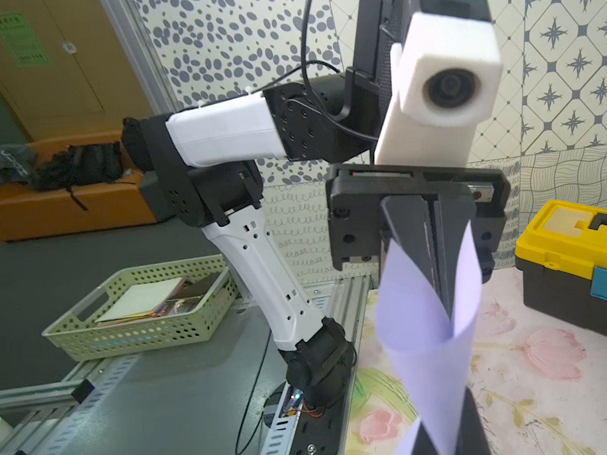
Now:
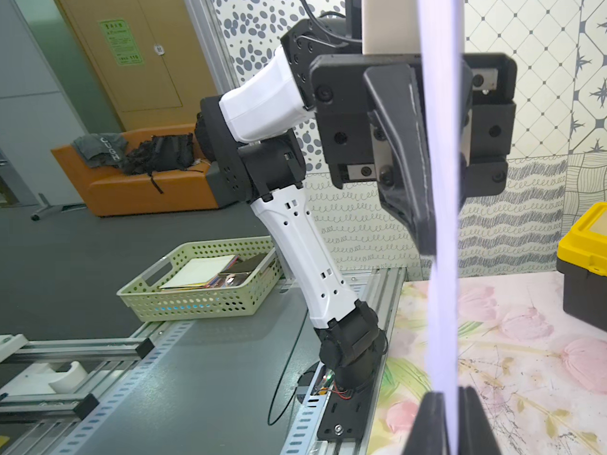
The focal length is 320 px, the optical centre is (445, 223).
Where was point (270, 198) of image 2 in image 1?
[226, 222]
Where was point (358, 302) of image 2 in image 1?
[325, 319]
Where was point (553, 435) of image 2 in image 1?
[520, 424]
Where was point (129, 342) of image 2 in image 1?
[63, 387]
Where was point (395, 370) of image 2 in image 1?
[366, 381]
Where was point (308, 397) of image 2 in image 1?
[276, 420]
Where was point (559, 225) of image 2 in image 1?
[516, 223]
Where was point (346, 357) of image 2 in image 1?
[315, 376]
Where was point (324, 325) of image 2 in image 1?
[291, 347]
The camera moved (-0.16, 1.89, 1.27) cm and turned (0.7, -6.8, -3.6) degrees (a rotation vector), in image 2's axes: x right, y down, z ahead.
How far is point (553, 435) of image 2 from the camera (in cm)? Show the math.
In image 1: (520, 424)
Lens distortion: small, but non-square pixels can throw off triangulation
Depth ≈ 45.9 cm
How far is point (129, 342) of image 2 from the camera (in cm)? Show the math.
In image 1: (63, 387)
Lens distortion: small, but non-square pixels can throw off triangulation
Depth ≈ 64.9 cm
